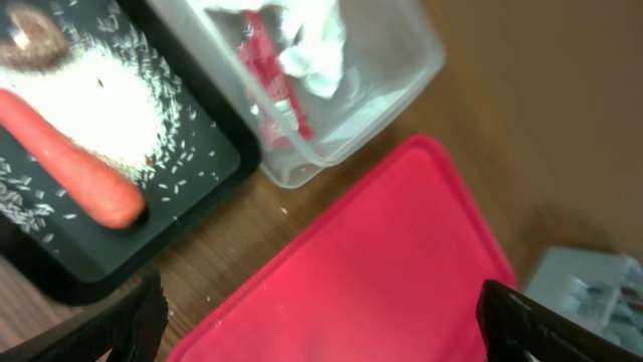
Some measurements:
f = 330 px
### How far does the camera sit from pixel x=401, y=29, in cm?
32.0 centimeters.

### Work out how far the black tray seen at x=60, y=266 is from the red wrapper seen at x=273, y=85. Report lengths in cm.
22.7 centimeters.

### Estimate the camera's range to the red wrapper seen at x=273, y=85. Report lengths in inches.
12.3 inches.

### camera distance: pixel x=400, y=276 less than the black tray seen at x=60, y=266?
No.

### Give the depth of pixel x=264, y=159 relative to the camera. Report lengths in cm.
31.8 centimeters.

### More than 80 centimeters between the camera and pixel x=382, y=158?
No.

